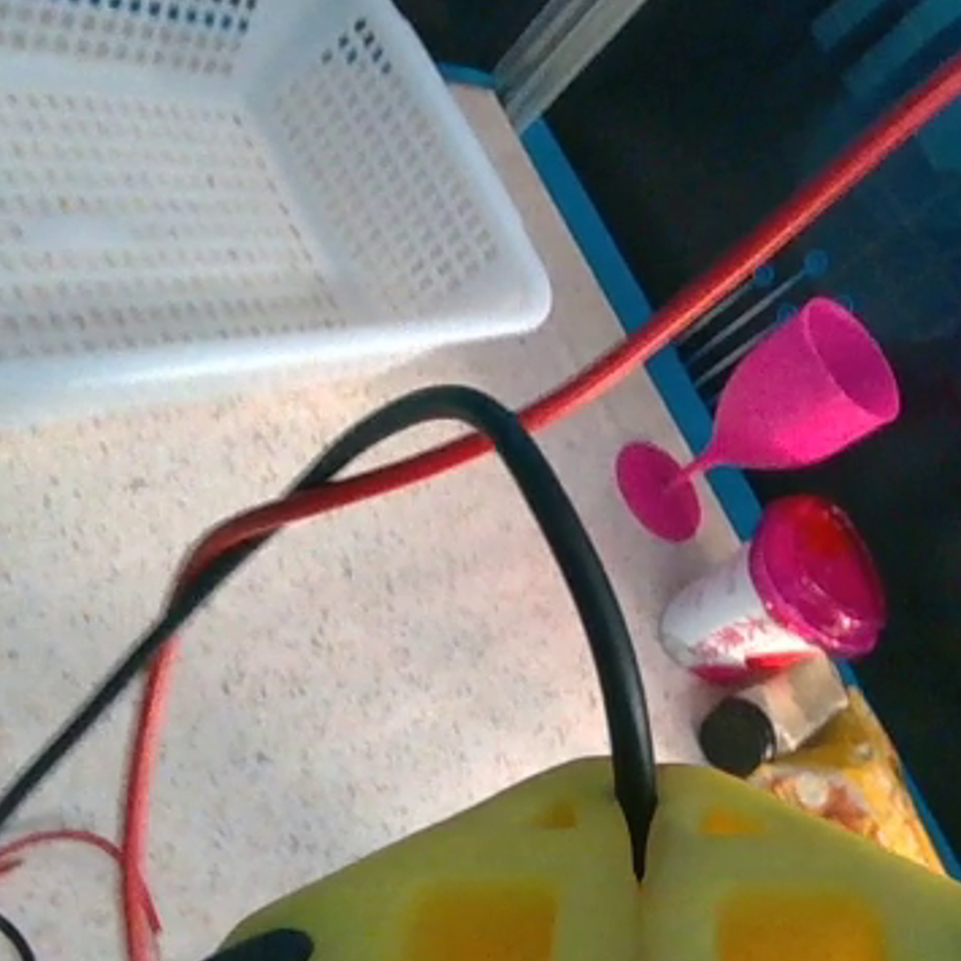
Question: If the camera had to face away from the pink-lidded cup, which way would it rotate, right or left?
[A] right
[B] left
Answer: [B]

Question: Would the centre of the photo get closer to the pink-lidded cup if the pink-lidded cup were nudged slightly rightward?
[A] no
[B] yes
Answer: [A]

Question: If this image were displayed normally, would the part of the white basket at [112, 142] show up on the left or right half?
[A] right
[B] left
Answer: [B]

